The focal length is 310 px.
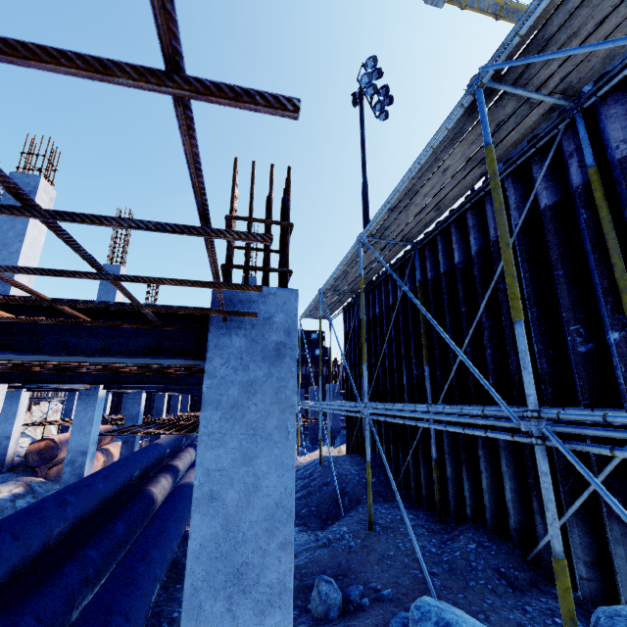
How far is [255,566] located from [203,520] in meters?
0.40

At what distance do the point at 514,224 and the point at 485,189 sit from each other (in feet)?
3.14

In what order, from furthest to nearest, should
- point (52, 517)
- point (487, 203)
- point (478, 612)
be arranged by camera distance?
point (487, 203) → point (52, 517) → point (478, 612)

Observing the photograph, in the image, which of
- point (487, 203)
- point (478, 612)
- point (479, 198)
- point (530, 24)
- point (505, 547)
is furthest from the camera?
point (479, 198)

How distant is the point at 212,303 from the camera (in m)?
2.14

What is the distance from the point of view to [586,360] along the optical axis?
3.96 m

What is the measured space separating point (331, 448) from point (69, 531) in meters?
10.3

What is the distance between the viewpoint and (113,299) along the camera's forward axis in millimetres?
11344

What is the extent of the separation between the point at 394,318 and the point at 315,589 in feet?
21.3

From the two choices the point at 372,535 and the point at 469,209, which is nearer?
the point at 372,535

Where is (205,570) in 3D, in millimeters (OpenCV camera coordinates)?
(-607, 1441, 1757)

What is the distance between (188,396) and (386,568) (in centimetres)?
2799

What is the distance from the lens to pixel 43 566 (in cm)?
442

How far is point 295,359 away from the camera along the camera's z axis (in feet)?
7.13

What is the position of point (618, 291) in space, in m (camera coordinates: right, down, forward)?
(3.58, -0.26, 3.67)

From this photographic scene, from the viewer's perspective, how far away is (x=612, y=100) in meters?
3.83

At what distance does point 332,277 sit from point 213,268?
28.3 ft

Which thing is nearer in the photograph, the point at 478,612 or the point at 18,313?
the point at 18,313

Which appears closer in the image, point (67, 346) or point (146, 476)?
point (67, 346)

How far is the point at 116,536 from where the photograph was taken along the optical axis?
5.05m

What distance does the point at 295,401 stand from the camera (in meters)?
2.10

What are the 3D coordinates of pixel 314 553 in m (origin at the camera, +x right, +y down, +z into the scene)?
(0.03, 4.26, 5.58)

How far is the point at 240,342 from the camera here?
212cm
